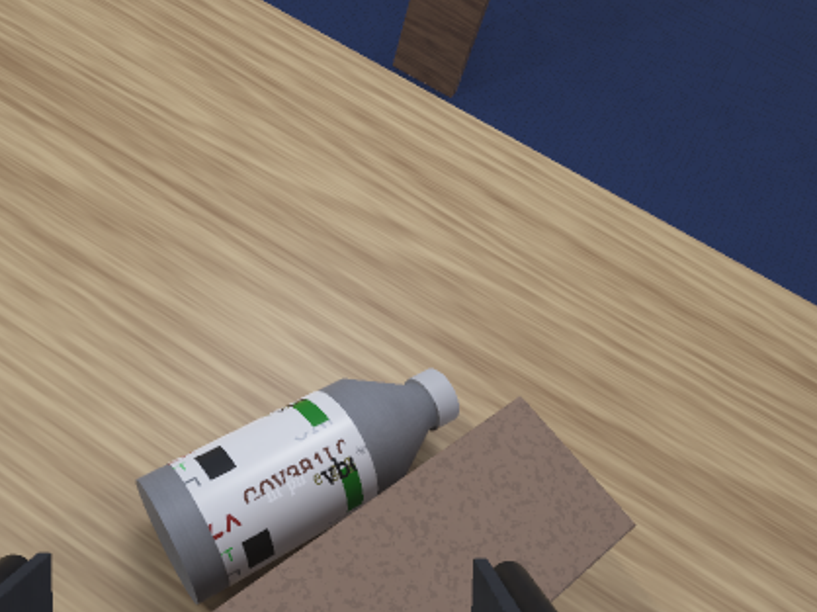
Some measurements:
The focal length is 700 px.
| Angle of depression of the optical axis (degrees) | 52 |
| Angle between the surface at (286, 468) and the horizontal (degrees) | 9 |
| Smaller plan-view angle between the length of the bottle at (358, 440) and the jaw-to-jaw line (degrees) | 33 |
